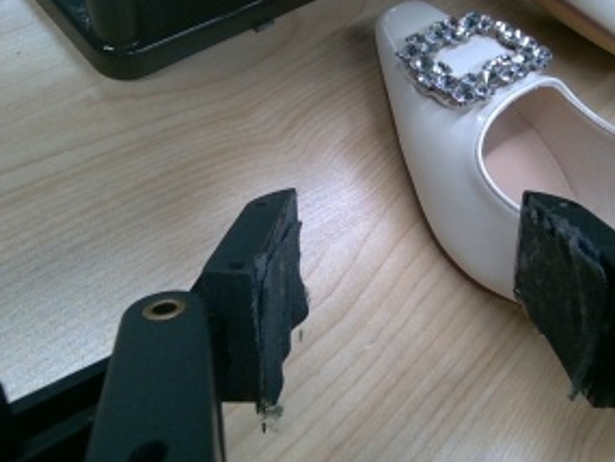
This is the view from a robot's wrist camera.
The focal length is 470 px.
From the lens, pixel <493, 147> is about 208 mm away.
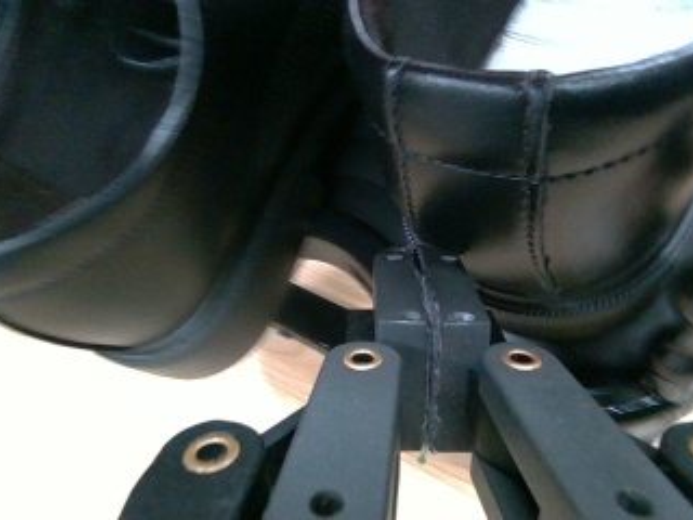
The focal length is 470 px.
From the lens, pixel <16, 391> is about 335 mm away.
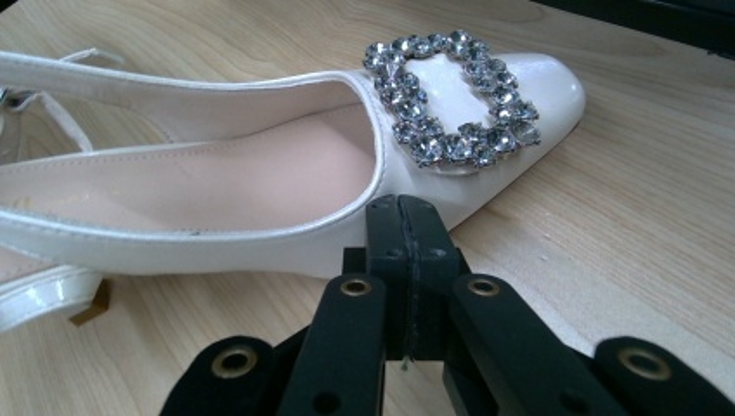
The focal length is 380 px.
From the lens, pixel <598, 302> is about 112 mm away.
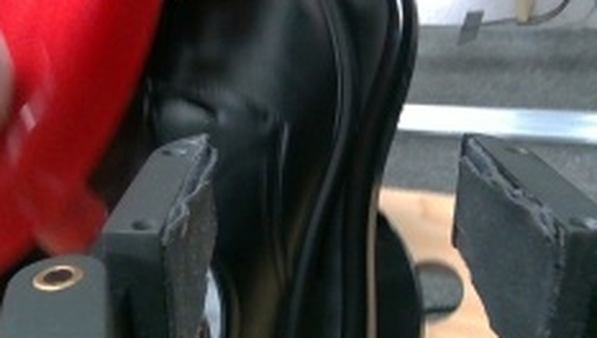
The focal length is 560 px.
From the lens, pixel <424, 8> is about 1768 mm away.
